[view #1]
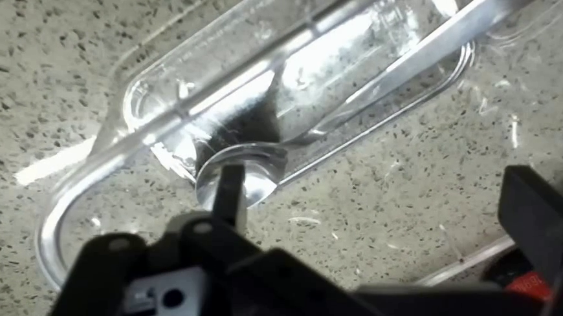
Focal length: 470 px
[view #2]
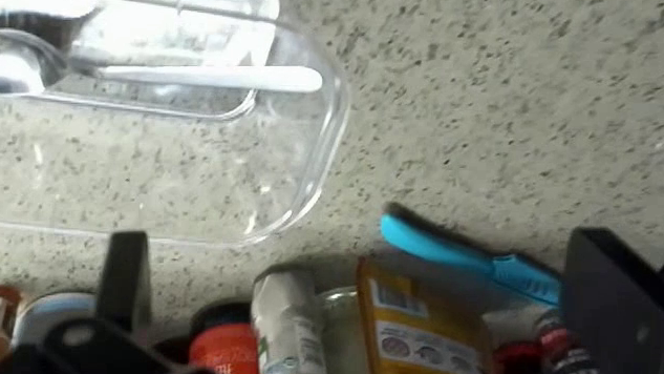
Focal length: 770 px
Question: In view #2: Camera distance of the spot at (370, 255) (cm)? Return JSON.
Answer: {"result_cm": 52.0}

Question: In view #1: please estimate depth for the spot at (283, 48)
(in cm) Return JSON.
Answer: {"result_cm": 20.8}

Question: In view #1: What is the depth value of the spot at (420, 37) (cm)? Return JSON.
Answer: {"result_cm": 21.6}

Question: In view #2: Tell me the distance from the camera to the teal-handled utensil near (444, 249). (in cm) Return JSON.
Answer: {"result_cm": 50.8}

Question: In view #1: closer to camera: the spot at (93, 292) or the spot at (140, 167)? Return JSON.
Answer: {"result": "spot at (93, 292)"}

